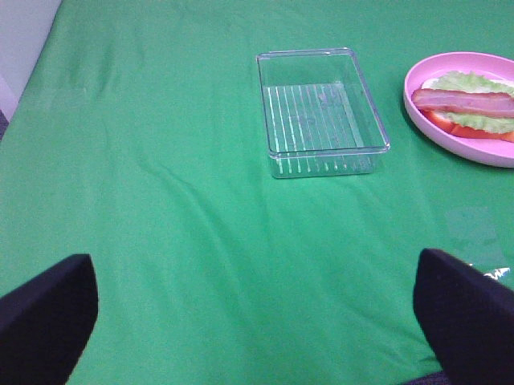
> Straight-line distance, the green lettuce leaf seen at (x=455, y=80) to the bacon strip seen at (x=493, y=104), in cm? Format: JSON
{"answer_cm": 6.1}
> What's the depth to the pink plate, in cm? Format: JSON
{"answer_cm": 48.1}
